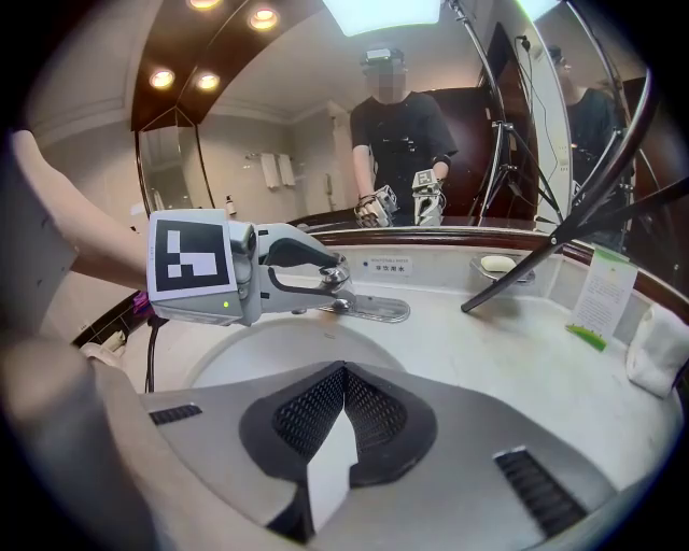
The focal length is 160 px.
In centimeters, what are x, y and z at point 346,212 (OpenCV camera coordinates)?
(0.2, -77.7, 185.4)

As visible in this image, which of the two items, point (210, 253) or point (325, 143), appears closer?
point (210, 253)

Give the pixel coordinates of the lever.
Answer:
(328, 276)

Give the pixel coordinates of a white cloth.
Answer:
[657,350]

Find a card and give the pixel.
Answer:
[603, 296]

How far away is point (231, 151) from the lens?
1061 mm

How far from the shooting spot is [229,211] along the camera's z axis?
115.5 cm

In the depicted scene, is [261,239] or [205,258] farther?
[261,239]

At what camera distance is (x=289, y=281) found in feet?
1.65

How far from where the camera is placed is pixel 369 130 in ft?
2.40

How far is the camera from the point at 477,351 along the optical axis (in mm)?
183

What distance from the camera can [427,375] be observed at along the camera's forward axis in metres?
0.18

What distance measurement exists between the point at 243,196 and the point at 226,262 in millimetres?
1598

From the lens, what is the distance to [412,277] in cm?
33.8

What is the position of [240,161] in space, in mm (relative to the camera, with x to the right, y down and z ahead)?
(-965, -1065, 1150)

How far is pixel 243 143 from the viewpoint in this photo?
113.0 cm

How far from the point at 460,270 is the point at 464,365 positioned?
0.18 metres

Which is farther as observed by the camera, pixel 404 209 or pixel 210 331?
pixel 404 209

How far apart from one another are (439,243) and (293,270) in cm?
42.3

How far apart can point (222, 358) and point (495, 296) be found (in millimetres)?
589
